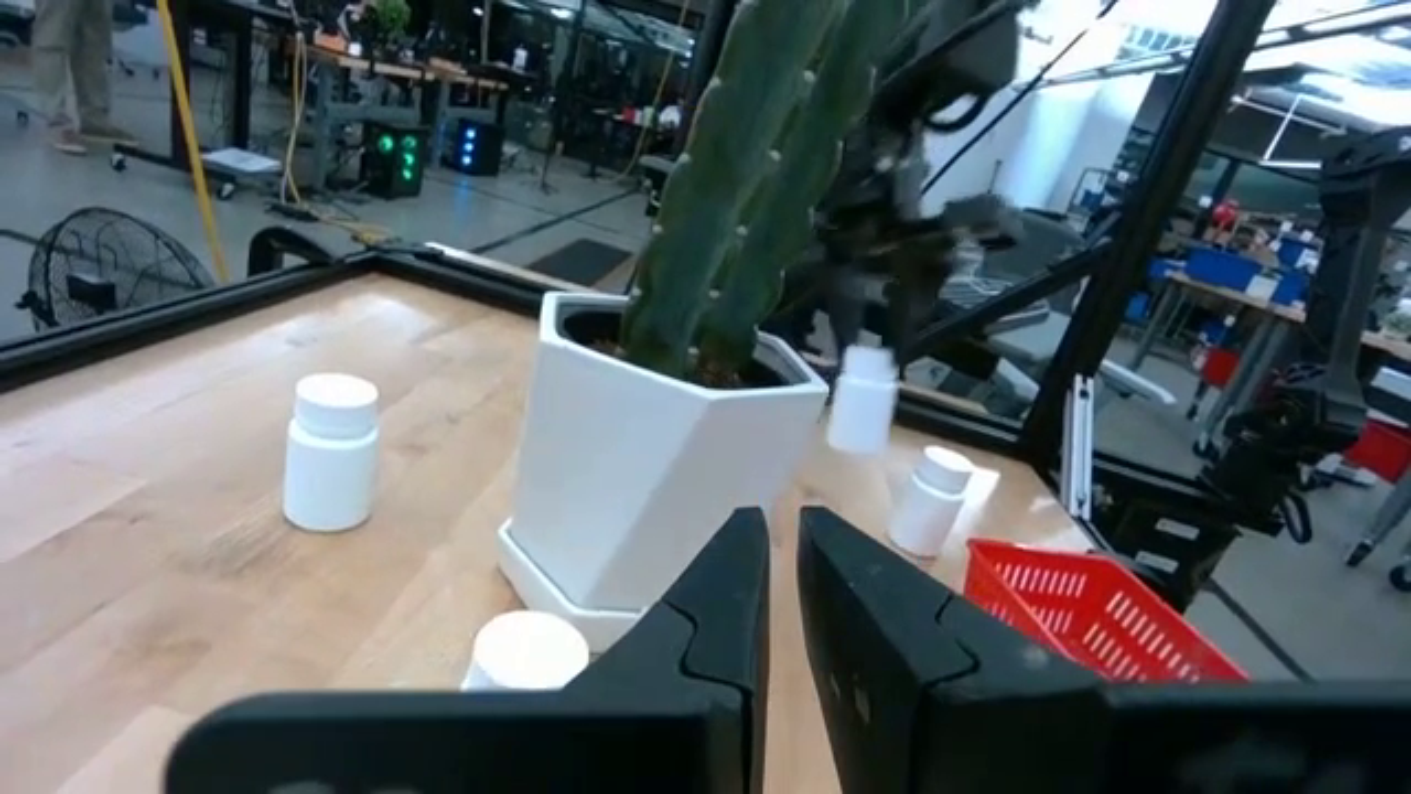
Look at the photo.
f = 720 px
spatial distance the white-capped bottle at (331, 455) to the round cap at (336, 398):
1 inch
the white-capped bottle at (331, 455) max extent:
3 inches
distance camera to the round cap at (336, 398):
13 inches
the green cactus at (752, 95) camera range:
11 inches
